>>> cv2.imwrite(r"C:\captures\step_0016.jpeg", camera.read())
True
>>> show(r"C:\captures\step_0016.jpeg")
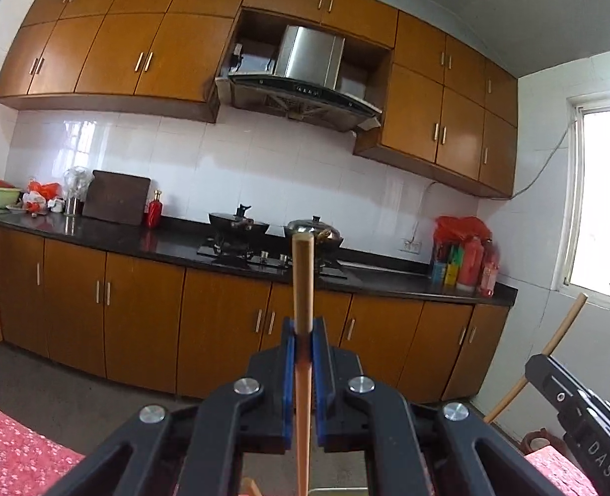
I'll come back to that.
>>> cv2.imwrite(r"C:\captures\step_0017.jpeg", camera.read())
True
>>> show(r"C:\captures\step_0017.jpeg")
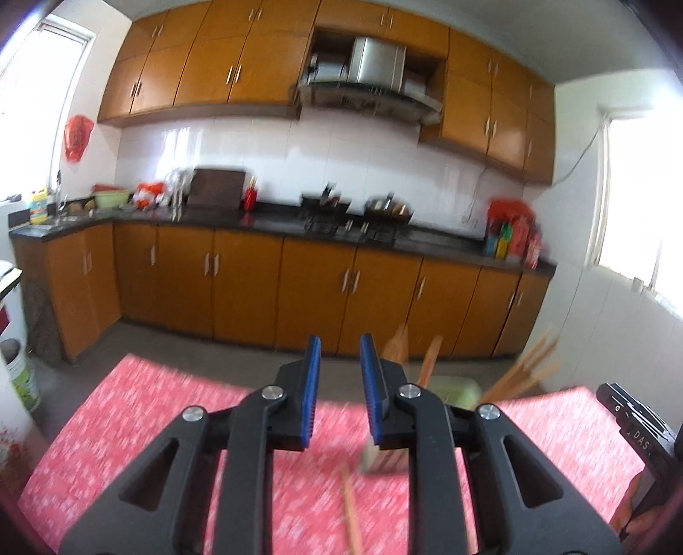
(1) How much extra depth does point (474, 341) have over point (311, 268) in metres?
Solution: 0.28 m
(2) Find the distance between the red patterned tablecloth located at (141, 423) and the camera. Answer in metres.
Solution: 0.28 m
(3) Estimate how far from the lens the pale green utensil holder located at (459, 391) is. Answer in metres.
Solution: 0.31 m
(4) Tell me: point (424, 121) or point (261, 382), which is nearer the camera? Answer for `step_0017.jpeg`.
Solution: point (261, 382)
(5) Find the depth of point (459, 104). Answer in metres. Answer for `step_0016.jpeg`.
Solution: 1.63 m
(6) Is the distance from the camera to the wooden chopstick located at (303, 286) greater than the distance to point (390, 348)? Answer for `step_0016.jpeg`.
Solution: no
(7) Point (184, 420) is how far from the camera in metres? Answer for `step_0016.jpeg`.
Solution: 0.07 m
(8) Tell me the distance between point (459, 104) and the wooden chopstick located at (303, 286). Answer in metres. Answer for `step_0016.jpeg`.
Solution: 2.05 m
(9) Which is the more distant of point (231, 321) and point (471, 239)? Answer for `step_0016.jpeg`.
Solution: point (471, 239)
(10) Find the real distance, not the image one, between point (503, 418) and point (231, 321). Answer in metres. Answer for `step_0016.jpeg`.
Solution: 1.83 m
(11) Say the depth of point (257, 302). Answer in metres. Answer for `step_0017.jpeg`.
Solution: 1.43 m
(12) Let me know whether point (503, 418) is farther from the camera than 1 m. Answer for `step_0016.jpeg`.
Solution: yes
